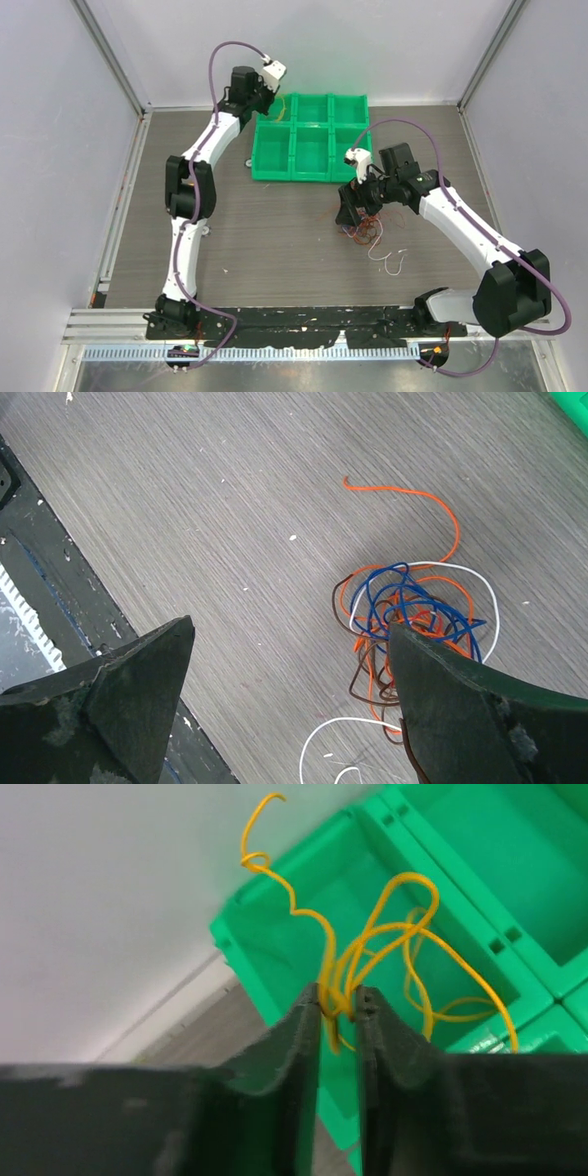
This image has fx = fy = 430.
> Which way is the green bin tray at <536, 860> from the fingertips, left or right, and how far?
For the green bin tray at <536, 860>: 5 inches right.
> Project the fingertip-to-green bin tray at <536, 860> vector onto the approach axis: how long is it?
About 6 inches along the axis.
